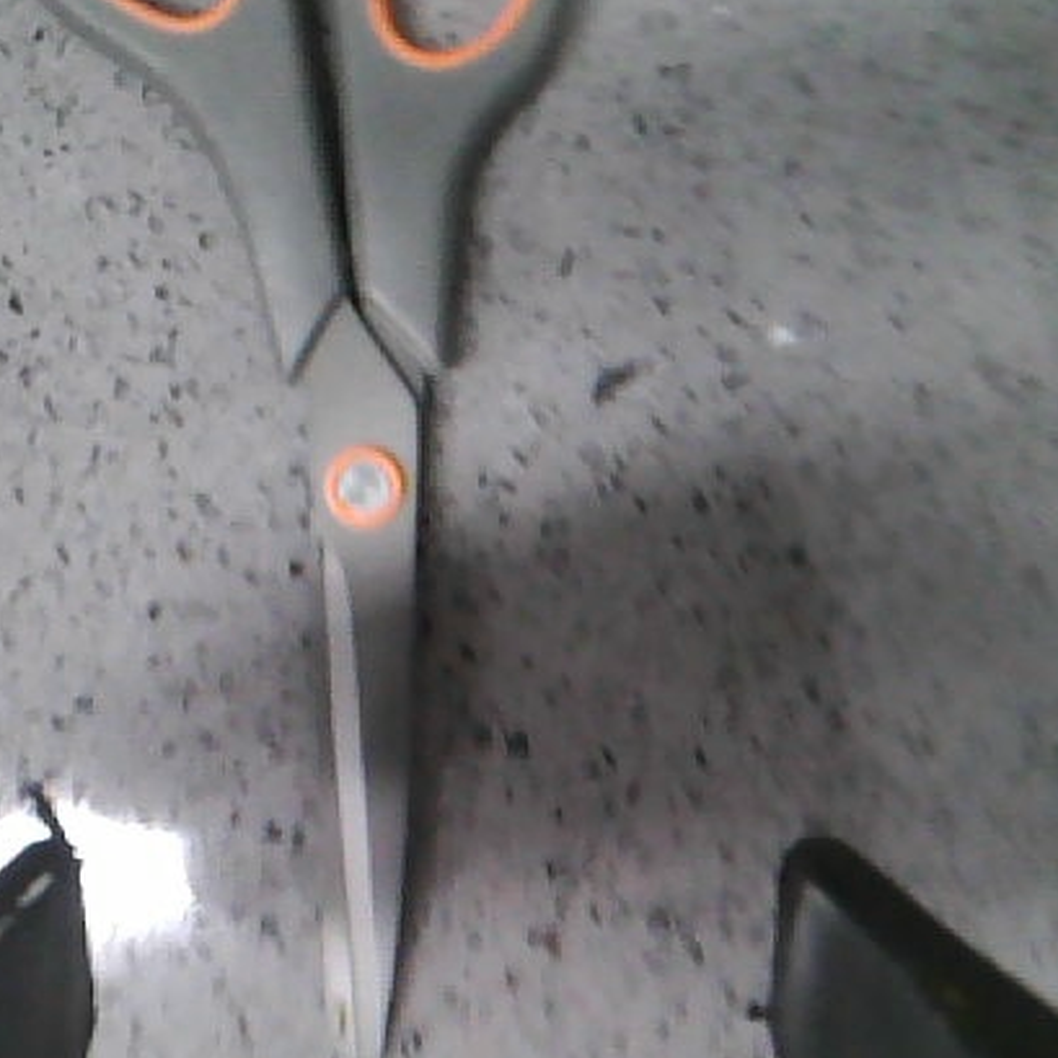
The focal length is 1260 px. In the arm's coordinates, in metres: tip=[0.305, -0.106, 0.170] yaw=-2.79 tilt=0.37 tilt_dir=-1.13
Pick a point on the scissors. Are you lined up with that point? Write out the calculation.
Scissors: pixel (347, 133)
Where the gripper would land: (466, 808)
Error right in the image ≈ -0.012 m
Error up in the image ≈ 0.094 m
Image right, in the arm's axes = (cos(yaw), sin(yaw)) = (cos(-2.79), sin(-2.79)) = (-0.939, -0.344)
Image up, in the arm's axes = (-sin(yaw), cos(yaw)) = (0.344, -0.939)
Move = error right * image right + error up * image up = -0.012 * (-0.939, -0.344) + 0.094 * (0.344, -0.939) = (0.044, -0.084) m
New position = tip + move = (0.305, -0.106) + (0.044, -0.084) = (0.349, -0.190) m
Distance to move = sqrt(0.044^2 + (-0.084)^2) = 0.095 m
Lined up (within 0.02 m)? 0.095 >= 0.02, so no
